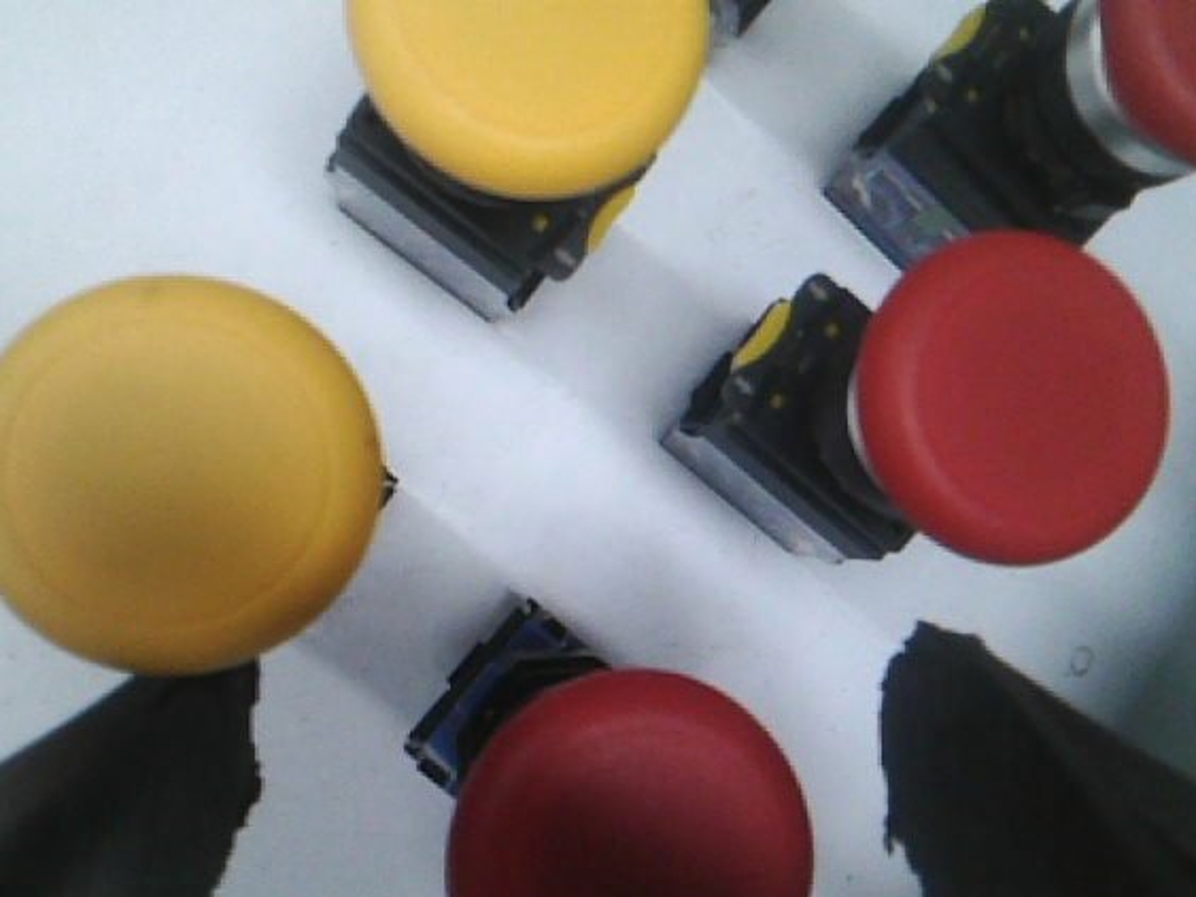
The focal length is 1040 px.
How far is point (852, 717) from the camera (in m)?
0.193
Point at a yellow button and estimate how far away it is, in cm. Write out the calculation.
Location: (175, 466)
Endpoints: (26, 619), (314, 330)
Size in pixels = √((314 - 26)² + (619 - 330)²) = 408 px
Physical size ≈ 3.7 cm
Distance from the camera = focal length · physical size / size in pixels = 1040 · 3.7 / 408 = 9.4 cm
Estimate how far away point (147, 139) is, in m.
0.171
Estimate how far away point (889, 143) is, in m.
0.171
